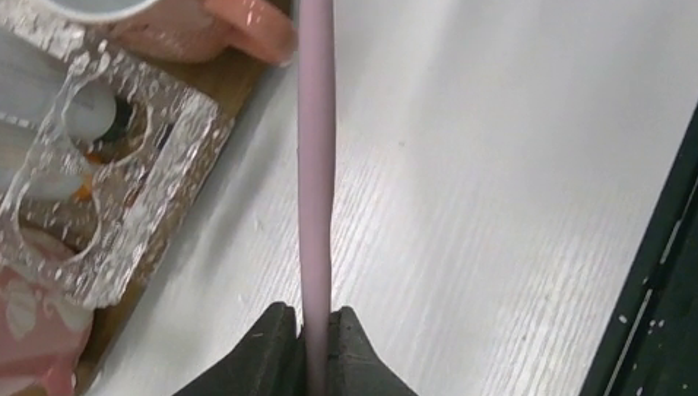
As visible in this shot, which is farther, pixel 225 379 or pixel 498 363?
pixel 498 363

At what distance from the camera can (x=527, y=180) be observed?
1.123 feet

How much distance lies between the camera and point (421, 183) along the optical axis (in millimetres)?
348

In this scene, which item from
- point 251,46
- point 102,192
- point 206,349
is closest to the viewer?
point 102,192

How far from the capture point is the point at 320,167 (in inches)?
5.87

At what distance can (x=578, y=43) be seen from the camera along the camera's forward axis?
346mm

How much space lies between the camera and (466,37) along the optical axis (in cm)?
35.2

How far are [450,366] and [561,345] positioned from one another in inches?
2.34

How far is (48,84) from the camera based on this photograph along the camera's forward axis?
10.12 inches

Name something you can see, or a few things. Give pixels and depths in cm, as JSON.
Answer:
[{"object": "toothbrush", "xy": [316, 107], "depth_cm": 15.2}]

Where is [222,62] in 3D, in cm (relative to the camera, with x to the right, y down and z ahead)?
(-6.7, -7.1, 33.8)

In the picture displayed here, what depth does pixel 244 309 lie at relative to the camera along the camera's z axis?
35.3 centimetres

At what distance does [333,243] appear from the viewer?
35.1 cm

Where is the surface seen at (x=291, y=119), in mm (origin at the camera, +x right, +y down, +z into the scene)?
(-32, -44, 359)

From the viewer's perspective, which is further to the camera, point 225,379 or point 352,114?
point 352,114

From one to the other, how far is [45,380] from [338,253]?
0.525ft

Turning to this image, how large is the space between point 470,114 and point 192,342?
0.201m

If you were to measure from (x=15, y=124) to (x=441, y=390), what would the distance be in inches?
9.55
